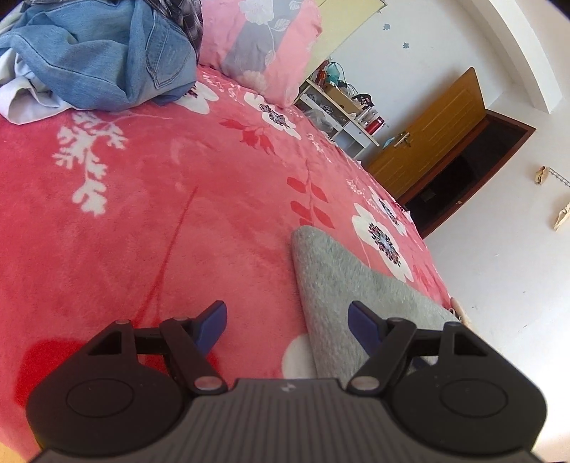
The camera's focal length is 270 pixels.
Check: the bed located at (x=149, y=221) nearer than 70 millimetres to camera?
No.
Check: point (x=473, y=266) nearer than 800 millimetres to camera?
No.
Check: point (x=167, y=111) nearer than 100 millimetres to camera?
No.
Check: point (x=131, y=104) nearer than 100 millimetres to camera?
No.
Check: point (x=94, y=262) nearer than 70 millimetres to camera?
No.
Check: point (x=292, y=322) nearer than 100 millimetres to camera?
No.
